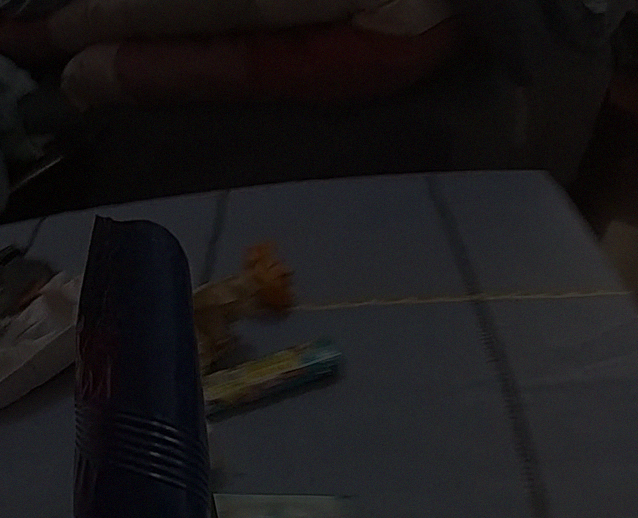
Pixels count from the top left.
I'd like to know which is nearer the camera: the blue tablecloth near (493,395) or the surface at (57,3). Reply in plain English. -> In the depth comparison of the blue tablecloth near (493,395) and the surface at (57,3), the closer one is the blue tablecloth near (493,395).
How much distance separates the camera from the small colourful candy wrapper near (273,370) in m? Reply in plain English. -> From the viewpoint of this photo, the small colourful candy wrapper near (273,370) is 0.270 m away.
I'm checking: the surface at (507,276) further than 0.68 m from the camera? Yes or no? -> No.
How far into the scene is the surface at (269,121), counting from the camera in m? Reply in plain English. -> The depth of the surface at (269,121) is 0.603 m.
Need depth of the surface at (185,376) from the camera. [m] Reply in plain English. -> In this image, the depth of the surface at (185,376) is roughly 0.094 m.
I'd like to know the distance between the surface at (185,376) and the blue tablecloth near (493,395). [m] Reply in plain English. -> distance from the surface at (185,376) to the blue tablecloth near (493,395) is roughly 0.204 m
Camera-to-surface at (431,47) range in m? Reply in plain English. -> The estimated depth of the surface at (431,47) from the camera is 0.489 m.
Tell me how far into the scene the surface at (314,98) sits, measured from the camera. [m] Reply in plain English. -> The surface at (314,98) is at a depth of 0.551 m.
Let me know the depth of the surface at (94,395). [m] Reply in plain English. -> The surface at (94,395) sits 0.089 m from the camera.
